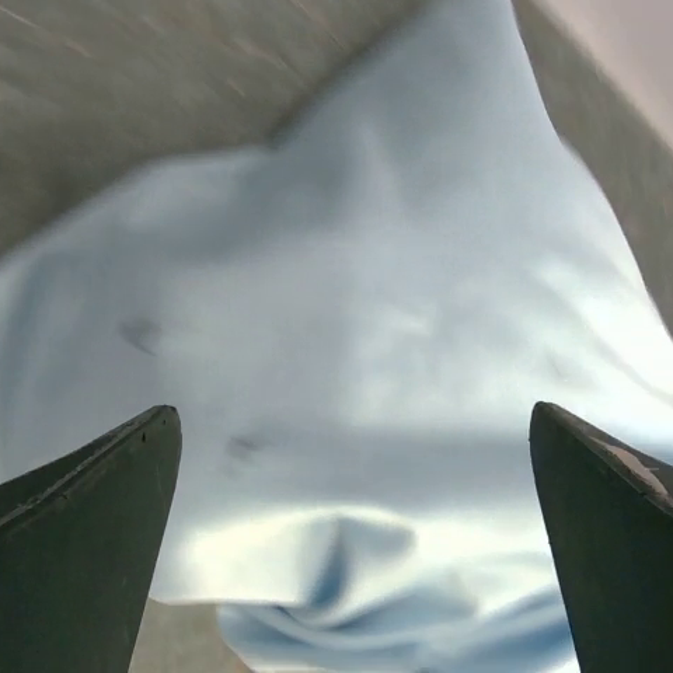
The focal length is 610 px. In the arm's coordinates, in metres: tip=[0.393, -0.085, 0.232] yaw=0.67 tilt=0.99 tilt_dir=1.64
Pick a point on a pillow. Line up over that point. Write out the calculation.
Pillow: pixel (352, 286)
Where the gripper would land: (141, 354)
Error right in the picture ≈ 0.075 m
Error up in the picture ≈ 0.027 m
Picture right, in the arm's axes = (cos(yaw), sin(yaw)) = (cos(0.67), sin(0.67)) = (0.784, 0.621)
Picture up, in the arm's axes = (-sin(yaw), cos(yaw)) = (-0.621, 0.784)
Move = error right · picture right + error up · picture up = 0.075 · (0.784, 0.621) + 0.027 · (-0.621, 0.784) = (0.042, 0.068) m
New position = tip + move = (0.393, -0.085) + (0.042, 0.068) = (0.435, -0.017) m
Distance to move = √(0.042² + 0.068²) = 0.080 m
Already lined up (within 0.02 m)? 0.080 ≥ 0.02, so no
